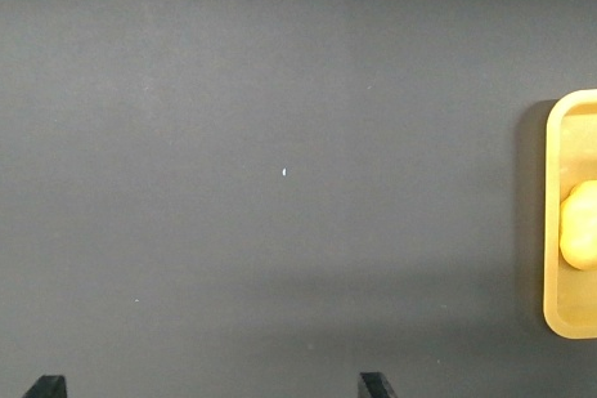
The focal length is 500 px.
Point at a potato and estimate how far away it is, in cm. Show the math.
Position in the image: (596, 226)
Edges: (596, 180), (596, 268)
Size in the image = 268 - 180 = 88 px
Real size ≈ 9.0 cm
Distance from the camera = focal length · real size / size in the image = 500 · 9.0 / 88 = 51.1 cm
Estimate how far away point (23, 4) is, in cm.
52.3
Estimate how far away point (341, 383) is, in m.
0.574
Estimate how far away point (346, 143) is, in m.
0.539
